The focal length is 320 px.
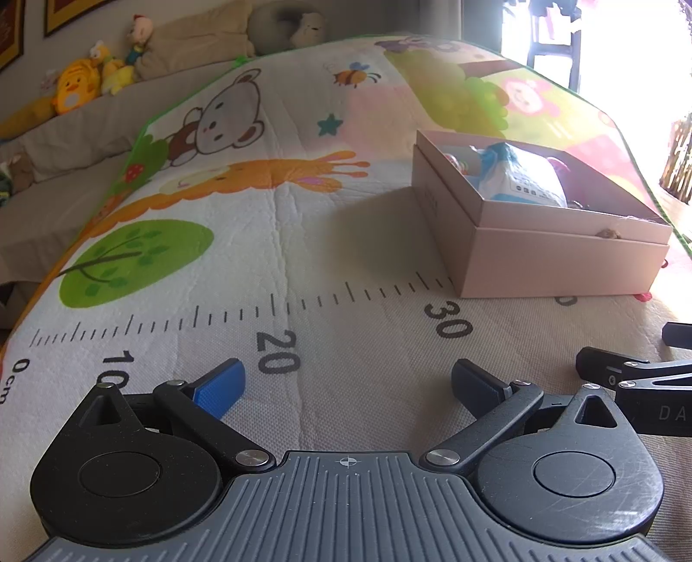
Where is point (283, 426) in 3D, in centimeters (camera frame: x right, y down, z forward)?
(-2.9, 6.4, 13.4)

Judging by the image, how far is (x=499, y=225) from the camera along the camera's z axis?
0.168m

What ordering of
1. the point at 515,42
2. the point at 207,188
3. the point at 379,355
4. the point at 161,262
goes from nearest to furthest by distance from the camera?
the point at 379,355
the point at 161,262
the point at 207,188
the point at 515,42

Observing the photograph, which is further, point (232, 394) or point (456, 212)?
point (456, 212)

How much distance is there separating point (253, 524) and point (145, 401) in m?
0.061

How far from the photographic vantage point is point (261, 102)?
0.550 m

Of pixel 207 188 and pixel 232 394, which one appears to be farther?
pixel 207 188

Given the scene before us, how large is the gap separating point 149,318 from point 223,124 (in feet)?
1.794

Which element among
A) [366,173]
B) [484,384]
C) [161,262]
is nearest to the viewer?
[484,384]

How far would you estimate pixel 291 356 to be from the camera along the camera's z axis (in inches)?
6.60

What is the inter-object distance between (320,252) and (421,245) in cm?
8.1

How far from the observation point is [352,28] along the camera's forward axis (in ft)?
3.303

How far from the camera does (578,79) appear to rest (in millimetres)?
1769

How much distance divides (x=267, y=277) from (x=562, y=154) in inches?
14.43

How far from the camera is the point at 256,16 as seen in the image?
2.907 feet

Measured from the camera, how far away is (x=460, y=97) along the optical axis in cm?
44.7

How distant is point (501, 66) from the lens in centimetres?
44.7

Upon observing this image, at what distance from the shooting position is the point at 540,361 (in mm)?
159

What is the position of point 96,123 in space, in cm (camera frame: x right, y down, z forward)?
(-103.1, -66.6, 90.3)

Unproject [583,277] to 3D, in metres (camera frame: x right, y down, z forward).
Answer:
(0.171, -0.006, 0.189)

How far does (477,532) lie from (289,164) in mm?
469

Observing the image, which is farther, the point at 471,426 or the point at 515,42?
the point at 515,42

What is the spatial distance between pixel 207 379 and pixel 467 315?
0.151 meters
